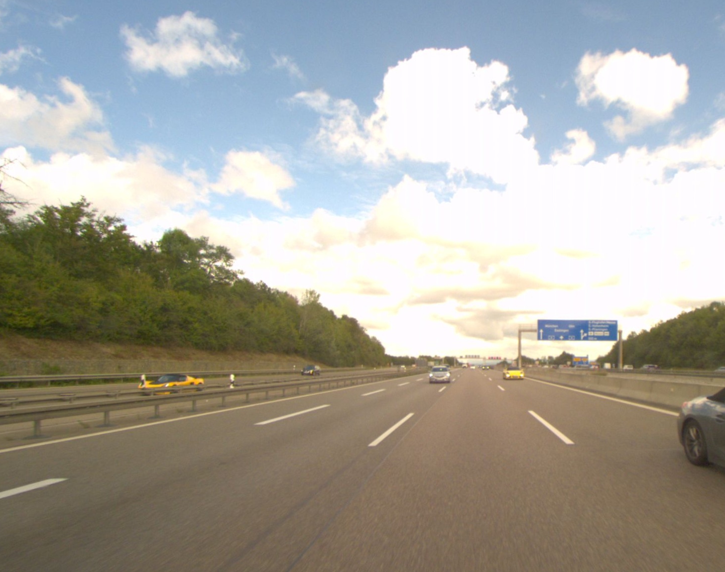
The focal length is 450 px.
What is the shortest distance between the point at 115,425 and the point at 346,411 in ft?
22.4

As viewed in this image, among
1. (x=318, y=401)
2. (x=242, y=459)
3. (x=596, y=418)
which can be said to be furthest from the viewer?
(x=318, y=401)

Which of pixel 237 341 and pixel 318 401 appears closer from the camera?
pixel 318 401

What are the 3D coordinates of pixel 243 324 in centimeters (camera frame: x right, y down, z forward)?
(-1473, 558, 6532)

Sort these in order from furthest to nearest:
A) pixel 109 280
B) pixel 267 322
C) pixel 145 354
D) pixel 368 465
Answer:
pixel 267 322, pixel 109 280, pixel 145 354, pixel 368 465

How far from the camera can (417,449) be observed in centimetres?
847

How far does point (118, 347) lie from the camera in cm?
4335

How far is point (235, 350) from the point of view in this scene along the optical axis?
201 ft

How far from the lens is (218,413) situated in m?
17.9

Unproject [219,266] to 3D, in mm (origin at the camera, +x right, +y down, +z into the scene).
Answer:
(-19638, -2000, 74812)

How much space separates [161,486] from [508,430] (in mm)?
7429

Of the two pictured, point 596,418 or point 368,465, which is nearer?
point 368,465

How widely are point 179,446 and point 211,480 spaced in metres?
3.90

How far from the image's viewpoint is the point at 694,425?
533 cm

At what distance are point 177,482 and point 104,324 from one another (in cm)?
4048

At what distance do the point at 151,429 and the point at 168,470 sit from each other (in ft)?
21.1

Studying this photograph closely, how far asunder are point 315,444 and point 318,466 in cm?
215

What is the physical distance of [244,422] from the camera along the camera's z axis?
14.7 m

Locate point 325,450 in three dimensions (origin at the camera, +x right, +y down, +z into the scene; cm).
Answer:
(-69, 326, 894)

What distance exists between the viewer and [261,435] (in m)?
11.5

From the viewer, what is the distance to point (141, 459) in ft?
30.4

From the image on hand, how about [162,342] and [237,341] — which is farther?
[237,341]

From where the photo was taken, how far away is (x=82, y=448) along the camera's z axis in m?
11.1
